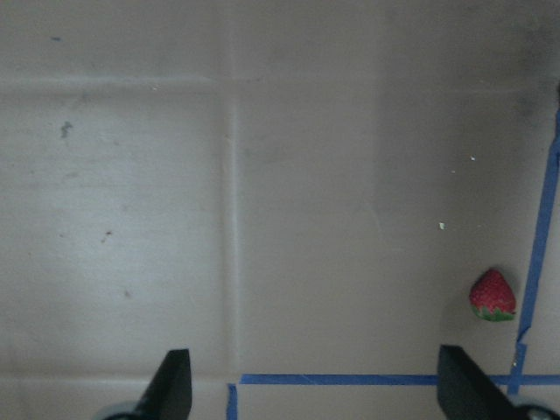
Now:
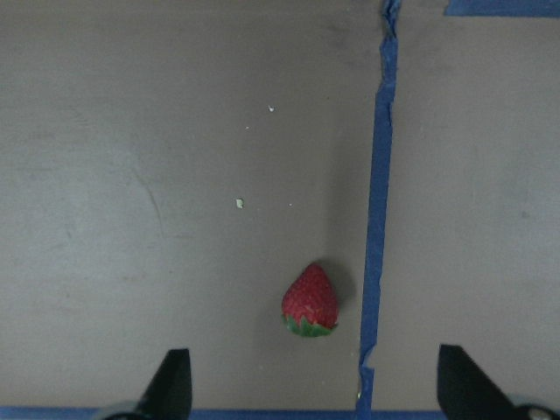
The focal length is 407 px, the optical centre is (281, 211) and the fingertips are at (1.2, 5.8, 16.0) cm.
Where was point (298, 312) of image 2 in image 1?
[492, 304]
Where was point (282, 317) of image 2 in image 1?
[471, 306]
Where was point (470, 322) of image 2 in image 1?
out of view
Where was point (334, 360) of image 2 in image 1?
[498, 338]
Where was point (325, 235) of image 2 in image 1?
[502, 247]
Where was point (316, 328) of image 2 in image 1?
[507, 316]
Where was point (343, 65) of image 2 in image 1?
[528, 127]
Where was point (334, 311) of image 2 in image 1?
[514, 303]
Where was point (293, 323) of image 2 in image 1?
[486, 311]
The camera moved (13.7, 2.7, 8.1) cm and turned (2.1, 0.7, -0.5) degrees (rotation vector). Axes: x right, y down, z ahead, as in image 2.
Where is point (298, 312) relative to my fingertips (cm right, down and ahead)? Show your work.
Same point in image 1: (492, 304)
Lens distortion: small
With the camera's turn undone = (492, 304) rotated by (-2.1, -0.7, 0.5) degrees = (487, 321)
Disparity in x = 487 - 298 = 189 px
Pixels from centre = 487 - 281 = 206 px
Depth = (focal length * move right - pixels from centre * move ahead) / disparity = (407 * 13.7 - 206 * 8.1) / 189 = (5575.9 - 1668.6) / 189 = 3907.3 / 189 = 20.7 cm
Right of the camera = (x - centre x) * depth / focal length = (298 - 281) * 20.7 / 407 = 0.9 cm
Down from the camera = (y - centre y) * depth / focal length = (312 - 211) * 20.7 / 407 = 5.1 cm
From the fingertips = (right, down, depth) - fingertips = (0.9, 5.1, 20.7) - (1.2, 5.8, 16.0) = (-0.3, -0.7, 4.7) cm
Between the fingers? no
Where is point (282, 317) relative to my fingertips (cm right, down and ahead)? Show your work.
Same point in image 1: (471, 306)
Lens distortion: small
With the camera's turn undone = (471, 306) rotated by (-2.1, -0.7, 0.5) degrees = (466, 323)
Disparity in x = 466 - 282 = 184 px
Pixels from centre = 466 - 281 = 185 px
Depth = (focal length * move right - pixels from centre * move ahead) / disparity = (407 * 13.7 - 185 * 8.1) / 184 = (5575.9 - 1498.5) / 184 = 4077.4 / 184 = 22.2 cm
Right of the camera = (x - centre x) * depth / focal length = (282 - 281) * 22.2 / 407 = 0.1 cm
Down from the camera = (y - centre y) * depth / focal length = (317 - 211) * 22.2 / 407 = 5.8 cm
From the fingertips = (right, down, depth) - fingertips = (0.1, 5.8, 22.2) - (1.2, 5.8, 16.0) = (-1.1, 0.0, 6.2) cm
Between the fingers? no
